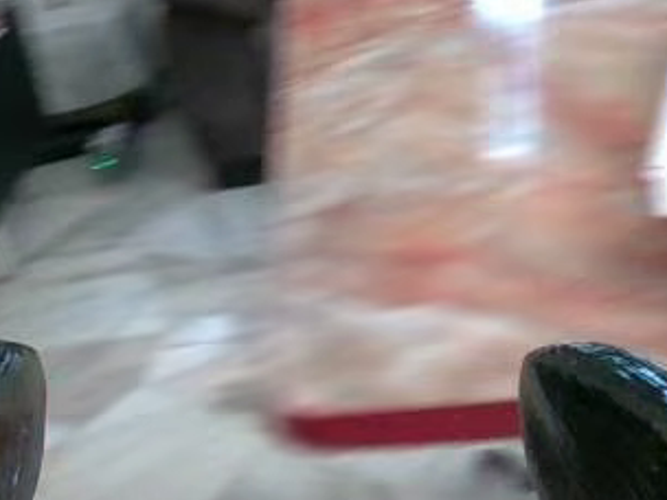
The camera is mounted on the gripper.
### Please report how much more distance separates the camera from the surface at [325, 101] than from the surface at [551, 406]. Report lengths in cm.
approximately 46.3 cm

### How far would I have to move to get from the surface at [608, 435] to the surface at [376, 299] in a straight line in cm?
approximately 27.2 cm

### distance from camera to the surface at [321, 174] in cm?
approximately 46.7 cm

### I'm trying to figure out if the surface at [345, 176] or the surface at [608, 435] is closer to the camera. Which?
the surface at [608, 435]

